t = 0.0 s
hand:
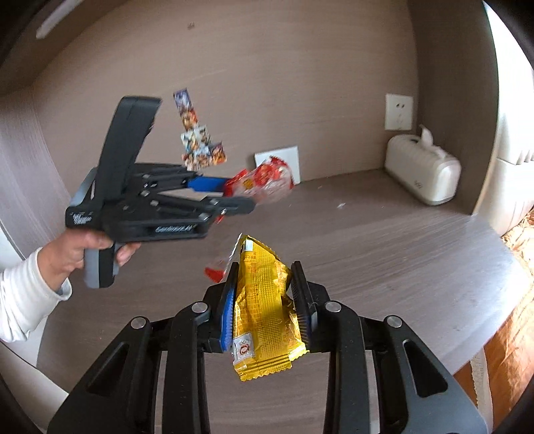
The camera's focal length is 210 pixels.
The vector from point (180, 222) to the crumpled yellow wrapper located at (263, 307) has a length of 8.6 cm.
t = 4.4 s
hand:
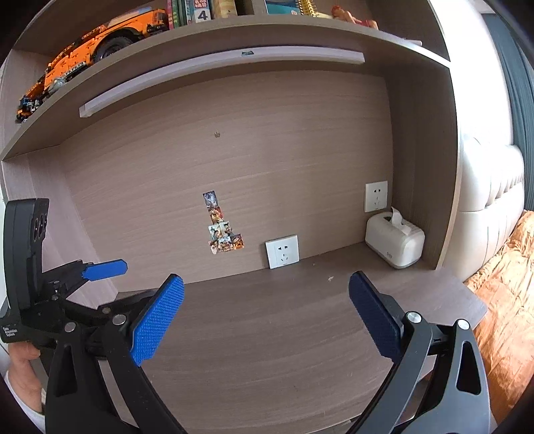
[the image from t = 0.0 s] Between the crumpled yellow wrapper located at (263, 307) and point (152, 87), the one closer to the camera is the crumpled yellow wrapper located at (263, 307).
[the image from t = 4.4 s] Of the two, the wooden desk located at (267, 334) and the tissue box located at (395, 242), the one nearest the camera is the wooden desk.
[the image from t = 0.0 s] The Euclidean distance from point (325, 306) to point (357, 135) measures 41.0 cm.
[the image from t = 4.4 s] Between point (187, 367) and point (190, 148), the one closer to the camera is point (187, 367).
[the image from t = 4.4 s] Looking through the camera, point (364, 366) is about 25.1 cm away.
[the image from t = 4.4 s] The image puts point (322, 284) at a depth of 46.5 cm.
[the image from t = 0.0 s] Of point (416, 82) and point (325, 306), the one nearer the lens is point (325, 306).
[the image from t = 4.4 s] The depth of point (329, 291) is 43.9 cm.
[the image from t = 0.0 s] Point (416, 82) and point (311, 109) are 28.7 cm apart.
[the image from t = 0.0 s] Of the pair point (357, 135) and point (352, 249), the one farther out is point (357, 135).
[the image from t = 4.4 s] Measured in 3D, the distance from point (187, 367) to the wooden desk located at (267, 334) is 17.5 cm.
